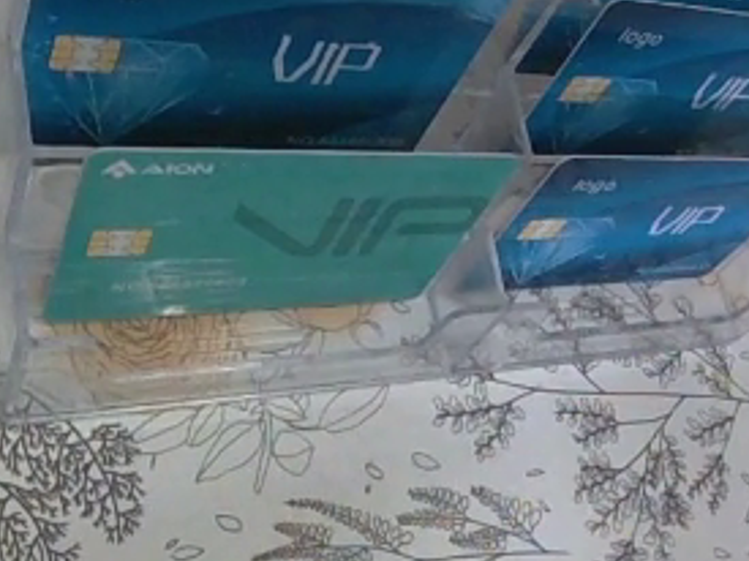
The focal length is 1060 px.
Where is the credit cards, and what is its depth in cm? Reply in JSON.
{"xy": [268, 58], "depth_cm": 19.4}
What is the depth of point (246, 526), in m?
0.215
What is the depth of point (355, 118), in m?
0.218
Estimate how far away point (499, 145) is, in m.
0.227
